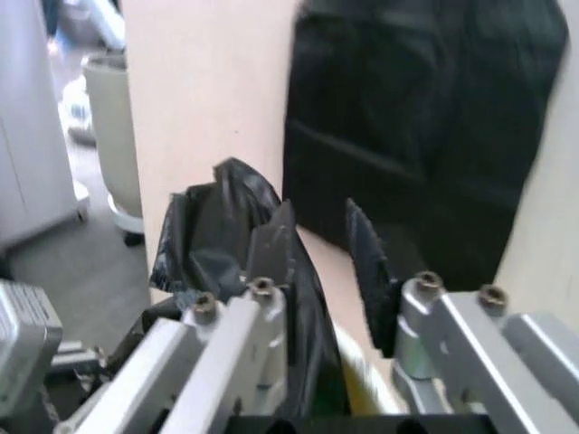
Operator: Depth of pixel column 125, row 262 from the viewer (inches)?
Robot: Maybe 41.1 in.
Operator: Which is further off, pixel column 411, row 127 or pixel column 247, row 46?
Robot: Pixel column 247, row 46 is the farther one.
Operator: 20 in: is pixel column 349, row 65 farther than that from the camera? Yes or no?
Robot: no
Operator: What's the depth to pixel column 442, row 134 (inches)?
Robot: Its depth is about 13.0 in.
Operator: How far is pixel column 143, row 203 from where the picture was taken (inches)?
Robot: 27.6 in or so.
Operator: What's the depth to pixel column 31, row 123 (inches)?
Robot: Roughly 37.2 in from the viewpoint.
